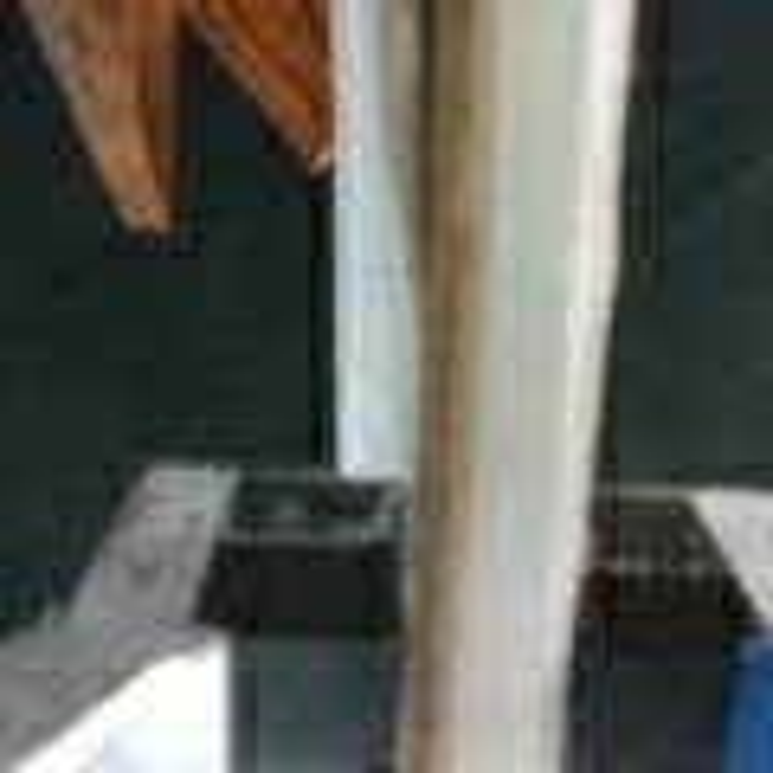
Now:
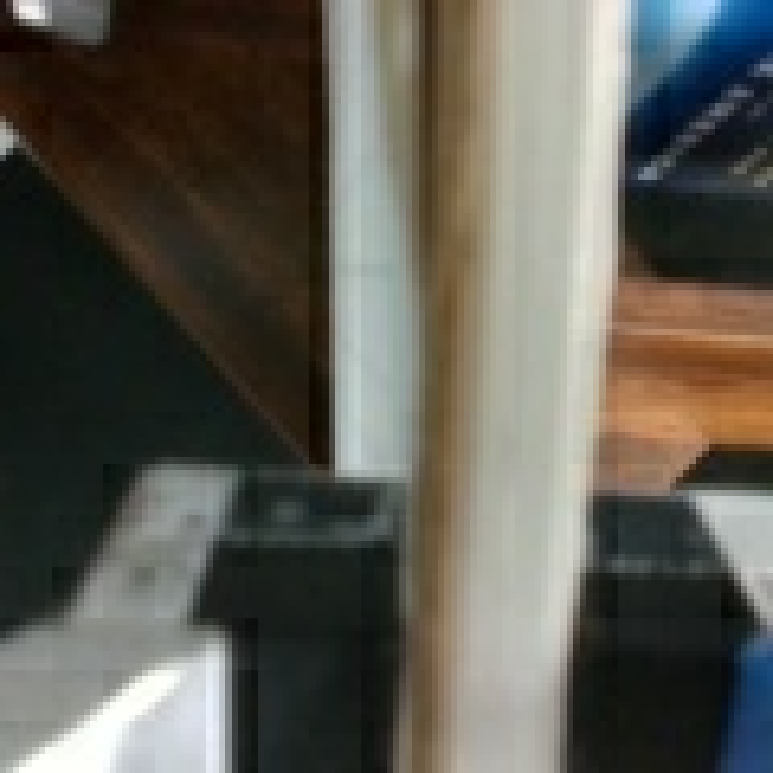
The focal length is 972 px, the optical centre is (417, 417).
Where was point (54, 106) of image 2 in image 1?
out of view
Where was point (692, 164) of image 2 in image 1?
out of view
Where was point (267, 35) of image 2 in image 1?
out of view
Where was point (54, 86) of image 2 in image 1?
out of view
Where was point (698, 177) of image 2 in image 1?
out of view
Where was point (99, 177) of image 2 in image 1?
out of view
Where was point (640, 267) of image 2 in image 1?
out of view
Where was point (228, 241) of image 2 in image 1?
out of view
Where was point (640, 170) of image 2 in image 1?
out of view
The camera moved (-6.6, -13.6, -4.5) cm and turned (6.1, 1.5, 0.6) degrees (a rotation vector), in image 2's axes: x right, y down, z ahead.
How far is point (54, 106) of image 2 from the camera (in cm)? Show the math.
Same point in image 1: out of view, so can't triangulate
Estimated depth ≈ 36.0 cm
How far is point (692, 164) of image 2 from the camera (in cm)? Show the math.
Same point in image 1: out of view, so can't triangulate
Estimated depth ≈ 37.3 cm
